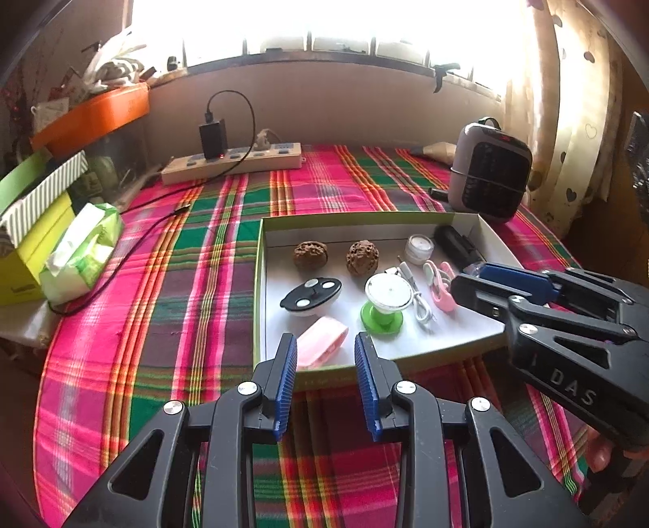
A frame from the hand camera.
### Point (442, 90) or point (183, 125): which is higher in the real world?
point (442, 90)

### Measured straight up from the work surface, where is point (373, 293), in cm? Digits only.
3.4

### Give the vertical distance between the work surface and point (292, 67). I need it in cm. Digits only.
17.7

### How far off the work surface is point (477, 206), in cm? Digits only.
2.4

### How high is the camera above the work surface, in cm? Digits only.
15.9

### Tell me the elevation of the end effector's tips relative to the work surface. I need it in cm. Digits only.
4.1

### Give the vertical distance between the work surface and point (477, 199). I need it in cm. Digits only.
3.5

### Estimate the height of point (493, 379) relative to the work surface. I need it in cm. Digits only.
0.0

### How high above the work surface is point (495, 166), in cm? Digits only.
8.8

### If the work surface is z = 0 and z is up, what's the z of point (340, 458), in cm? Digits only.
0.0

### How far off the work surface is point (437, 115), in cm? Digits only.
9.5

